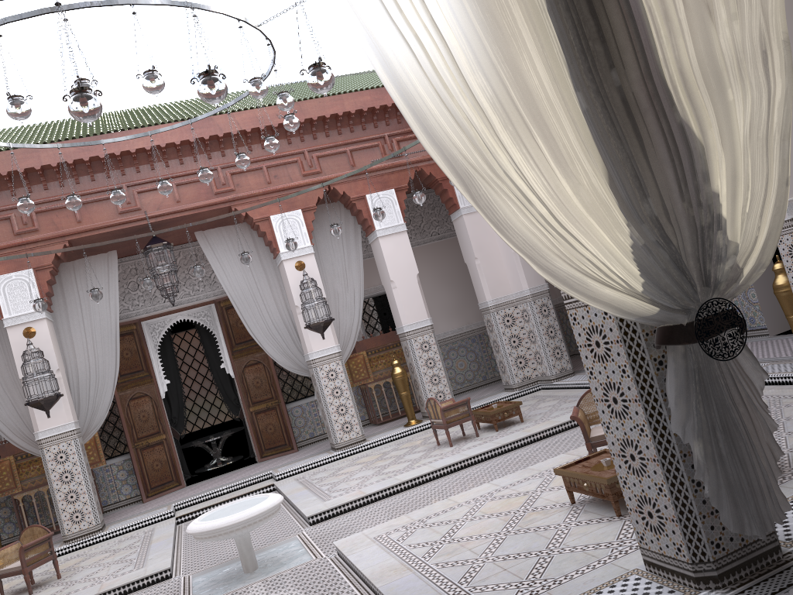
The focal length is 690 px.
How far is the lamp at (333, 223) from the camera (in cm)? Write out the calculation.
Opposite edges: (324, 186), (335, 237)
Actual size: about 32.7 cm
Size in the image = sqrt((335 - 324)^2 + (237 - 186)^2) = 52 px
Depth = focal length * actual size / size in the image = 690 * 32.7 / 52 = 433.9 cm
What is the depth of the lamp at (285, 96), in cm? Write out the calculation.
Opposite edges: (274, 66), (290, 132)
Actual size: about 32.7 cm
Size in the image = sqrt((290 - 274)^2 + (132 - 66)^2) = 68 px
Depth = focal length * actual size / size in the image = 690 * 32.7 / 68 = 331.8 cm
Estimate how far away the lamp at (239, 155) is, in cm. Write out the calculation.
Opposite edges: (230, 112), (240, 169)
Actual size: about 30.6 cm
Size in the image = sqrt((240 - 230)^2 + (169 - 112)^2) = 58 px
Depth = focal length * actual size / size in the image = 690 * 30.6 / 58 = 364.0 cm
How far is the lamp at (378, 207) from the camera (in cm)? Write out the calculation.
Opposite edges: (366, 170), (375, 221)
Actual size: about 32.4 cm
Size in the image = sqrt((375 - 366)^2 + (221 - 170)^2) = 52 px
Depth = focal length * actual size / size in the image = 690 * 32.4 / 52 = 429.9 cm
